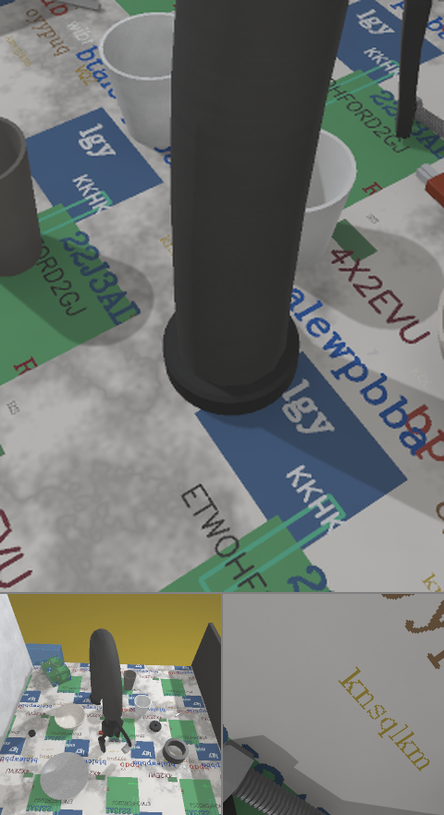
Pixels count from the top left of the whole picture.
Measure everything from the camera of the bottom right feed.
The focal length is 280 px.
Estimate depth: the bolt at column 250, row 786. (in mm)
102 mm

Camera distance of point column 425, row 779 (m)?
0.115 m

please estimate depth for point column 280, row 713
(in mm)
102 mm

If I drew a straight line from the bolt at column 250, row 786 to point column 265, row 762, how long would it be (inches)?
0.5 in

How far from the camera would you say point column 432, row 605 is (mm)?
85 mm

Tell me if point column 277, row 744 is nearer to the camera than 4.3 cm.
no

